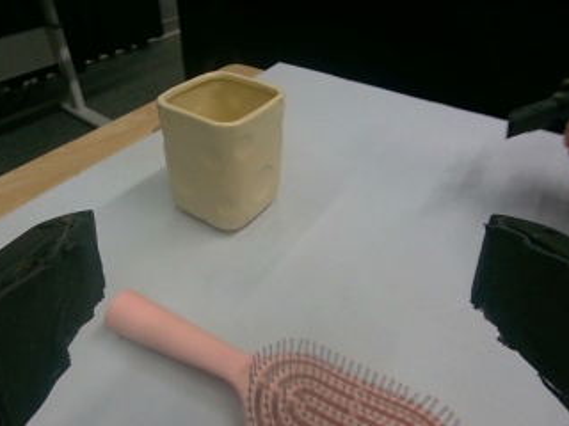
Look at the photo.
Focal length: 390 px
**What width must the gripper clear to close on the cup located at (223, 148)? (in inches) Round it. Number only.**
4

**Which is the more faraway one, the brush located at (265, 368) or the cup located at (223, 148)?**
cup

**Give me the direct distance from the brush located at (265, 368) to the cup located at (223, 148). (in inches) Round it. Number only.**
6

